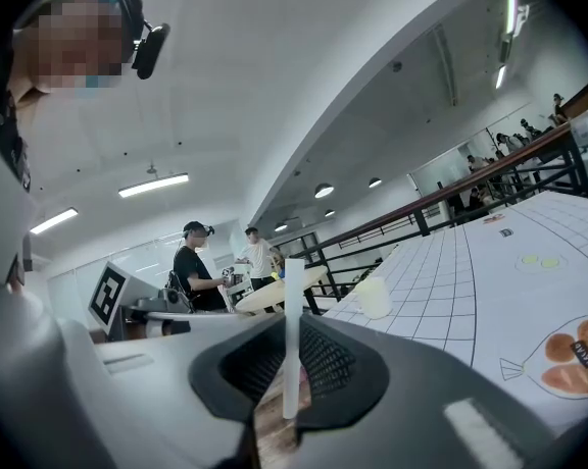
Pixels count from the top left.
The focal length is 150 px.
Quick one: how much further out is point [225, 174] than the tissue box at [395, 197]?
This image doesn't seem to have a tissue box in it.
